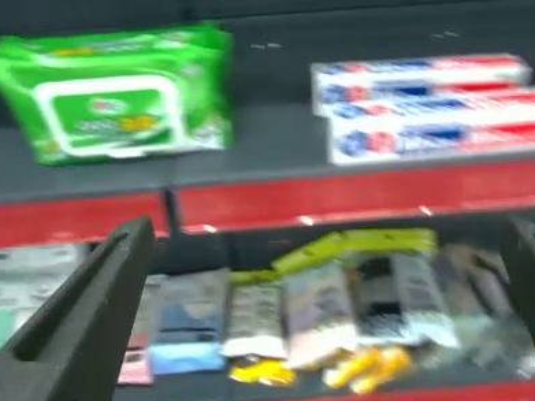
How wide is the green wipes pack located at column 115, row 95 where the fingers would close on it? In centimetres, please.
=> approx. 10.8 centimeters
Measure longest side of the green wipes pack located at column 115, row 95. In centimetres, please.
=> approx. 18.4 centimeters
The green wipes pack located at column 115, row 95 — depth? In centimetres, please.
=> approx. 38.6 centimeters
